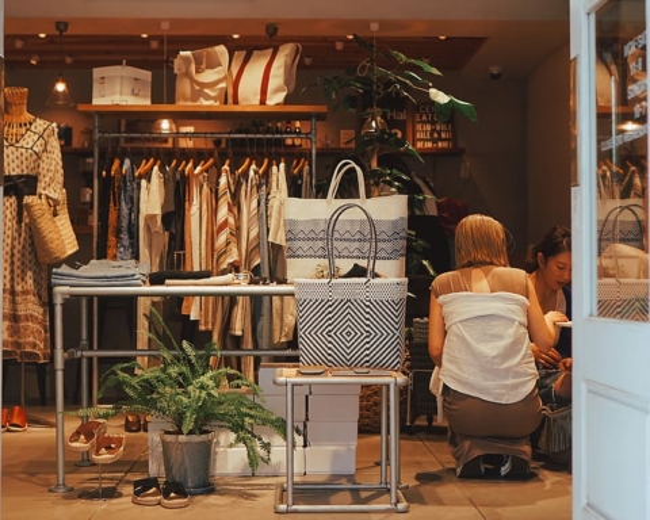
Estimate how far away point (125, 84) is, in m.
6.336
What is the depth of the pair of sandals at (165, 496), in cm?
423.8
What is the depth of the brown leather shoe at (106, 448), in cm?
443.4
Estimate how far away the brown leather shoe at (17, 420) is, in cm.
627.7
